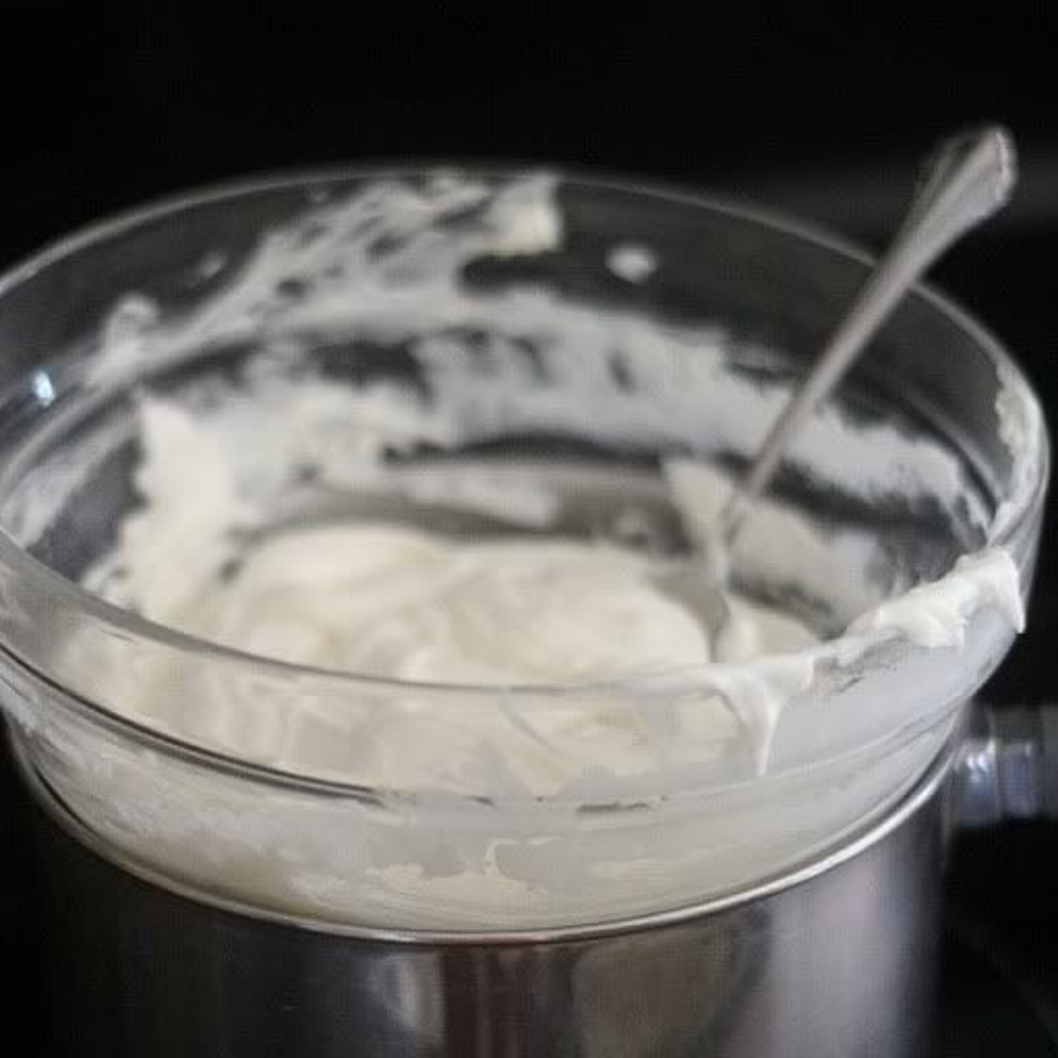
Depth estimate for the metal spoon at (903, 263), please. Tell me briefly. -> The metal spoon at (903, 263) lies at roughly 61.4 cm from the camera.
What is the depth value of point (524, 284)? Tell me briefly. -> In camera coordinates, point (524, 284) has a depth of 68.6 cm.
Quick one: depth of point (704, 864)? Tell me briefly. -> From where the picture was taken, point (704, 864) is about 53.7 cm away.
